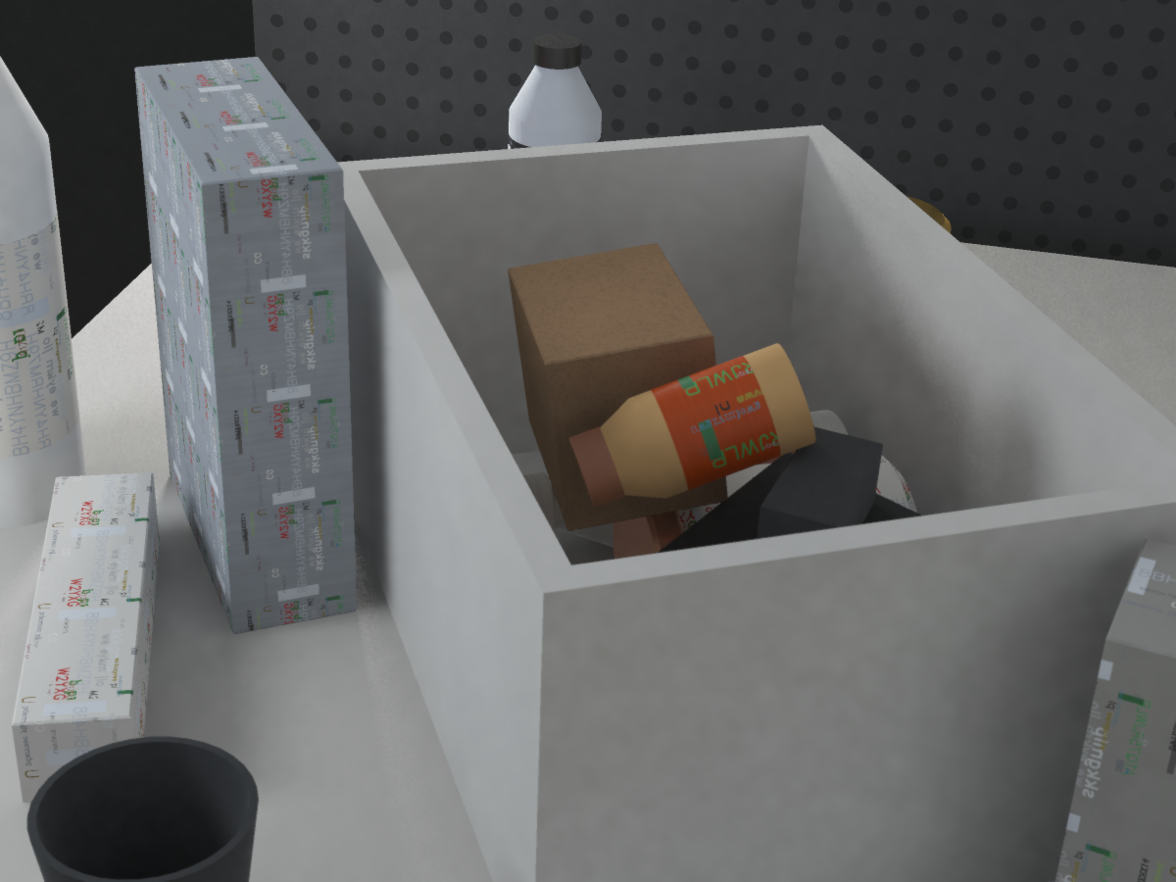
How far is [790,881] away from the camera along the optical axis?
2.261ft

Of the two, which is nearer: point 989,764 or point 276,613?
point 989,764

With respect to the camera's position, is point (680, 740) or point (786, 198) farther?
point (786, 198)

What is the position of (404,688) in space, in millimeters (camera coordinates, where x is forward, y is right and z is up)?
(826, -81, -109)

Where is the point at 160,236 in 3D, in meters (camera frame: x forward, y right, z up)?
(0.876, -0.199, 0.095)

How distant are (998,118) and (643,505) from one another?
23.03 inches

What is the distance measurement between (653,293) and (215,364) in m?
0.189

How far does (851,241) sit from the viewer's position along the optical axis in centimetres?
92.9

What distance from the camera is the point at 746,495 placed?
807 millimetres

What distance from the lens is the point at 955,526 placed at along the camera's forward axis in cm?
63.5

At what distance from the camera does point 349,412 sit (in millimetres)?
823

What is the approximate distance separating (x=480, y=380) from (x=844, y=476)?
11.14 inches

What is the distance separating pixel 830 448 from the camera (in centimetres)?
76.2

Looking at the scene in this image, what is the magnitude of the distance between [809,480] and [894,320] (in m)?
0.179

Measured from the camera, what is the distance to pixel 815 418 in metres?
0.930

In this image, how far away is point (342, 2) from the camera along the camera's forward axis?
1330mm

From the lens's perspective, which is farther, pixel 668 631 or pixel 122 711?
pixel 122 711

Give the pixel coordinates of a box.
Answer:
(252, 336)
